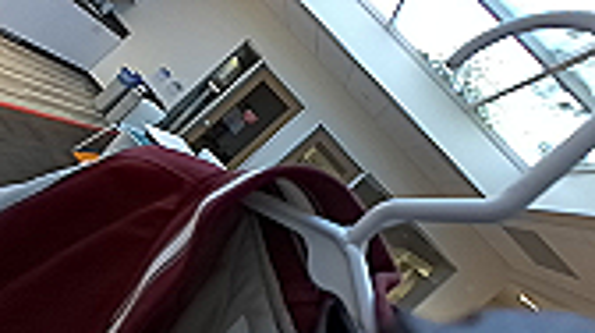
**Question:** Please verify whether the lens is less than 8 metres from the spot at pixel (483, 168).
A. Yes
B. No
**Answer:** A

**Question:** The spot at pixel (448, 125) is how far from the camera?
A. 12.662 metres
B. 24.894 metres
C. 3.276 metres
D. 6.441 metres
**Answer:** C

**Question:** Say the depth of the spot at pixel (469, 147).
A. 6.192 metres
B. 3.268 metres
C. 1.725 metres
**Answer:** B

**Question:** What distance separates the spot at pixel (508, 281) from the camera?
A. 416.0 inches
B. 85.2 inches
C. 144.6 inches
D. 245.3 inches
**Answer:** C

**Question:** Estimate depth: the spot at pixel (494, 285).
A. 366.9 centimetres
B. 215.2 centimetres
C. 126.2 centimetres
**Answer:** A

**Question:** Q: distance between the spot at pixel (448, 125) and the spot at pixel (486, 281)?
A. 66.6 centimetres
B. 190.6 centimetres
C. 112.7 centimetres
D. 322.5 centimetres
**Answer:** B

